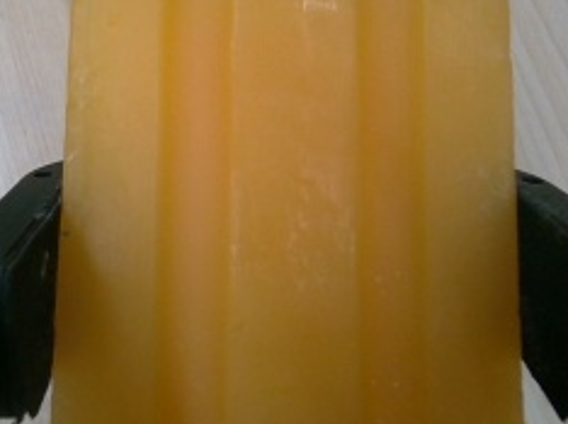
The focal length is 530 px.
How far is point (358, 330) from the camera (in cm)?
7.4
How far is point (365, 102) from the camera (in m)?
0.077
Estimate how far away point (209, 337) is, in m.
0.073
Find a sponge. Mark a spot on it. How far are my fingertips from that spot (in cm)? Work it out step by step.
Where the fingertips would meet: pixel (266, 180), depth ≈ 11.2 cm
Sponge: pixel (287, 199), depth ≈ 7.5 cm
Ahead = object depth - fingertip depth = 7.5 - 11.2 = -3.7 cm
Right of the fingertips ≈ 0.0 cm
Down from the fingertips ≈ 0.1 cm
Distance = √(ahead² + right² + down²) = √((-3.7)² + 0.0² + 0.1²) = 3.7 cm
